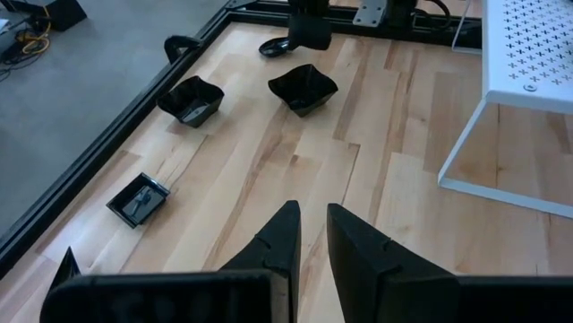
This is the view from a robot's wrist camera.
**Would the white perforated tray near (x=528, y=25) come within reach after the fingertips travel 0.19 meters straight toward it? Yes or no?**
No.

**The white perforated tray near (x=528, y=25) stays put; if you carried the black square mini plate near (x=136, y=202) there, would you move it right or left across the image?**
Right.

**To reach the black square mini plate near (x=136, y=202) in this image, which way should the white perforated tray near (x=528, y=25) go vertically?**
Down.

